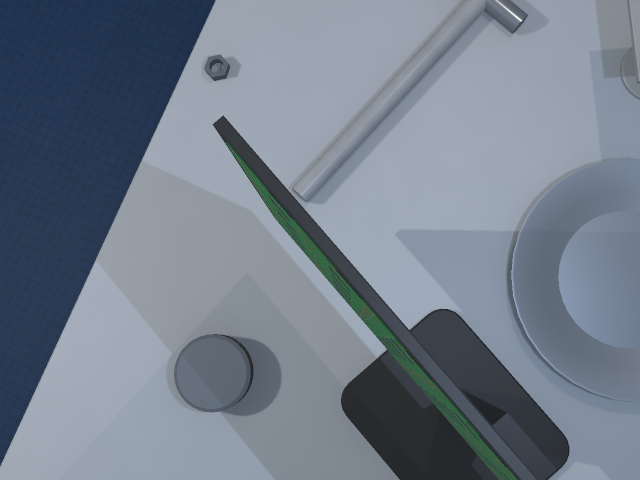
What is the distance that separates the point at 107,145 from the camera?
63.31 inches

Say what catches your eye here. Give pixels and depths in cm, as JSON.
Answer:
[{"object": "monitor", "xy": [396, 396], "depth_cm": 86.3}, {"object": "nut", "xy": [217, 60], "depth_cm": 91.8}]

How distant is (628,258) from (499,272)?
0.477 ft

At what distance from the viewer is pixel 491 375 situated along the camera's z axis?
2.825 ft

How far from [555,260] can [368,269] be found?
212 mm

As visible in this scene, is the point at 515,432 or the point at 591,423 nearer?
the point at 515,432

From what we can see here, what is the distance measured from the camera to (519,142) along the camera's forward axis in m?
0.901

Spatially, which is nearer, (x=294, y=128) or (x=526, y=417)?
(x=526, y=417)

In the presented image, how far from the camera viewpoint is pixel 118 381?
88.7cm

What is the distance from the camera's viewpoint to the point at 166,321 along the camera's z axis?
35.14 inches

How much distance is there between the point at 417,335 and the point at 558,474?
217 millimetres

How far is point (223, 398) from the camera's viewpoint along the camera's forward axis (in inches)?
33.27

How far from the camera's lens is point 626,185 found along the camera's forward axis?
0.877 m

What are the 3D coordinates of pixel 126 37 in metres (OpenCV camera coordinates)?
(-0.409, -0.428, 1.634)

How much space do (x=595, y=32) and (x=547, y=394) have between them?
42.6cm

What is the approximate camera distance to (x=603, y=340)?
86.7cm

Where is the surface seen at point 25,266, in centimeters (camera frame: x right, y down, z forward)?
(-60.3, 5.4, 158.5)

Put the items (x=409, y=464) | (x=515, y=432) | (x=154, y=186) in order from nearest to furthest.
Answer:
(x=515, y=432) → (x=409, y=464) → (x=154, y=186)
